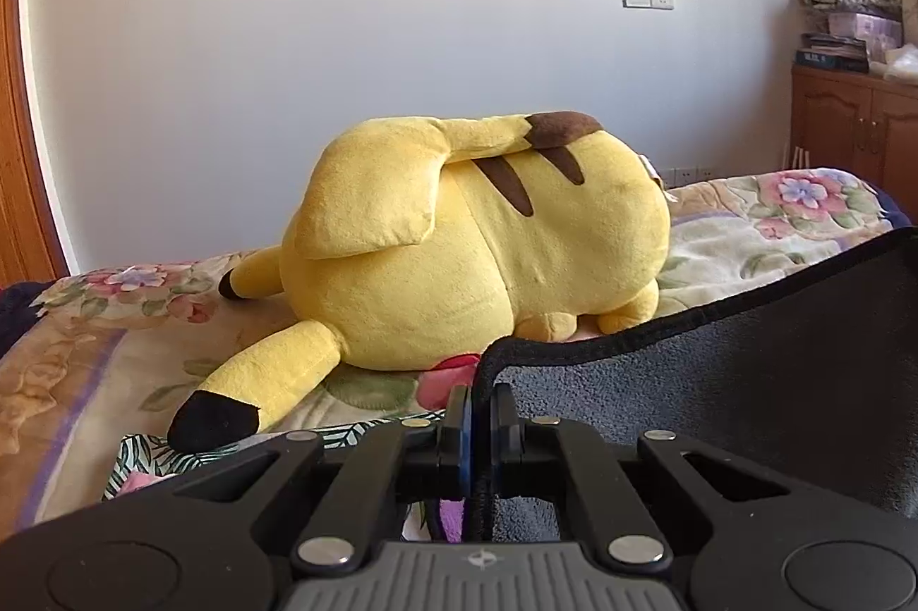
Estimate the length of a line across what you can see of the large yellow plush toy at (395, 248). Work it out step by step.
True size ≈ 22.6 cm
Edges: (360, 124), (430, 367)
Size in the image = √((430 - 360)² + (367 - 124)²) = 253 px
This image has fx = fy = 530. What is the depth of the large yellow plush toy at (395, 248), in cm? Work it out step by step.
Distance from the camera = focal length · true size / size in the image = 530 · 22.6 / 253 = 47.3 cm
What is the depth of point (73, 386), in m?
0.402
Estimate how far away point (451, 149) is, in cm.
46.3
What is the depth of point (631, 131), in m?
1.537
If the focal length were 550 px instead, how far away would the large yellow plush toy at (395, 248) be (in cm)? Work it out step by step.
Distance from the camera = focal length · true size / size in the image = 550 · 22.6 / 253 = 49.1 cm
